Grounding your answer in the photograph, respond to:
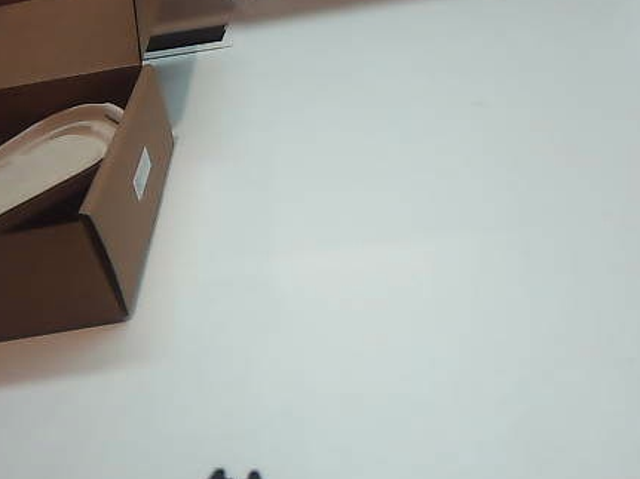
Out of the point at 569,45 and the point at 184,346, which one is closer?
the point at 184,346

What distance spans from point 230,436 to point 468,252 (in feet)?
0.476

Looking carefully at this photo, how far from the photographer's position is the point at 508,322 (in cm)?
29.2

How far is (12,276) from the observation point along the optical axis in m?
0.311

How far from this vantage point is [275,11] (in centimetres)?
68.2

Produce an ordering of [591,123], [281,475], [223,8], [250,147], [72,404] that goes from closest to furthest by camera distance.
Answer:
[281,475] → [72,404] → [591,123] → [250,147] → [223,8]

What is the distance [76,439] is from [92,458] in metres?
0.014

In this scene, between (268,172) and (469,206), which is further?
(268,172)

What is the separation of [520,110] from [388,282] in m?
0.180

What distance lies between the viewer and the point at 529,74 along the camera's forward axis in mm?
474

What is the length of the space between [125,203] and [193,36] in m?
0.364

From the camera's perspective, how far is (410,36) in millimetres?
568

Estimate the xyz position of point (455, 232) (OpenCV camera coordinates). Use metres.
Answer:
(0.069, -0.004, 0.347)

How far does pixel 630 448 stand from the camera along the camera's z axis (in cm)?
23.6

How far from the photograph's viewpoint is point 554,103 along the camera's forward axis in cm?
43.7

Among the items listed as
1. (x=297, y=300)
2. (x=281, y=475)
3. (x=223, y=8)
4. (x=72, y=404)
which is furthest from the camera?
(x=223, y=8)

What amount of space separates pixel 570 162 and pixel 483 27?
0.219 m

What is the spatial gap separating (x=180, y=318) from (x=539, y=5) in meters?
0.424

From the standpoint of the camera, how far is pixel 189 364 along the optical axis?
0.301 m

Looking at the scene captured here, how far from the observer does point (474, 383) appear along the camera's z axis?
10.55 inches

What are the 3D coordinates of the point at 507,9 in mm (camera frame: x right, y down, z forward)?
(158, -195, 577)

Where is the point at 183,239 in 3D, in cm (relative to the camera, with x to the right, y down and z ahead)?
(-7.8, 0.0, 38.2)

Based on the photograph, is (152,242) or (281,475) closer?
(281,475)
